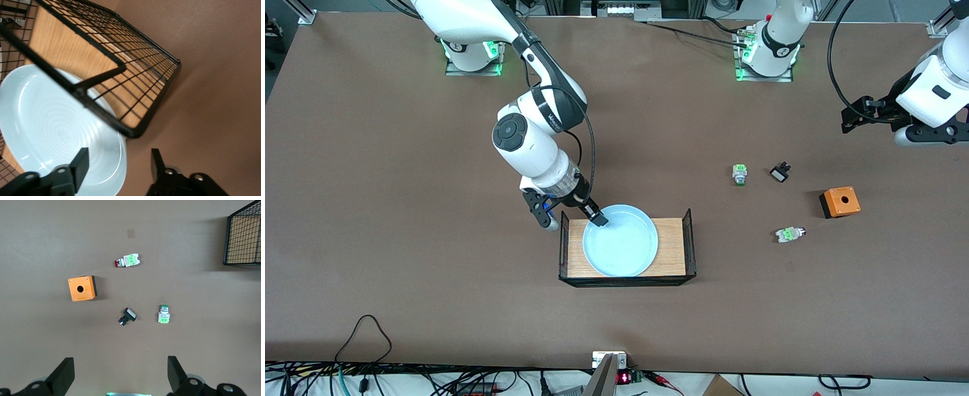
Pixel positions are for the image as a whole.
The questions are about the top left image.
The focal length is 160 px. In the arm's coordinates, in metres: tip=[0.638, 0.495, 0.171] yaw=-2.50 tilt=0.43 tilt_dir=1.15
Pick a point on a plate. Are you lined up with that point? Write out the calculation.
Plate: at (53, 123)
Spot straight below the gripper: (123, 153)
Error right in the image ≈ -0.097 m
Error up in the image ≈ 0.017 m
Image right, in the arm's axes = (cos(yaw), sin(yaw)) = (cos(-2.50), sin(-2.50)) = (-0.801, -0.598)
Image up, in the arm's axes = (-sin(yaw), cos(yaw)) = (0.598, -0.801)
Move = error right × image right + error up × image up = -0.097 × (-0.801, -0.598) + 0.017 × (0.598, -0.801) = (0.088, 0.044) m
Goal = tip + move = (0.638, 0.495) + (0.088, 0.044) = (0.726, 0.539) m
Distance to move = √(0.088² + 0.044²) = 0.098 m
Lined up (within 0.02 m)? 0.098 ≥ 0.02, so no
